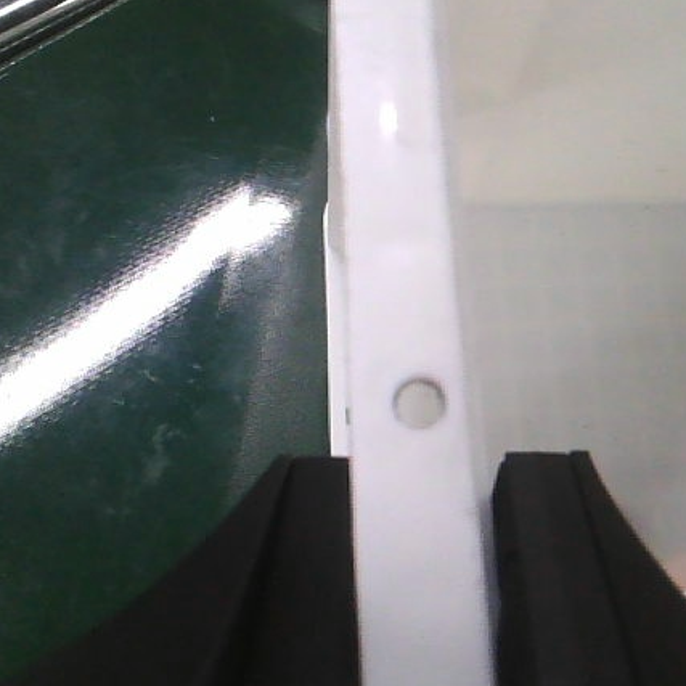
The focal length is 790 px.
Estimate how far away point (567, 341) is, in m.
0.341
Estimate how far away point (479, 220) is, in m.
0.342
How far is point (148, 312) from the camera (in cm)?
34.5
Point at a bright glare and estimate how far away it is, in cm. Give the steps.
Position in the image: (37, 376)
Edges: (98, 300), (132, 346)
Apparent span = √((132 - 98)² + (346 - 300)²) = 57 px
True span ≈ 2.6 cm
Distance from the camera = focal length × true span / apparent span = 790 × 2.6 / 57 = 36.0 cm
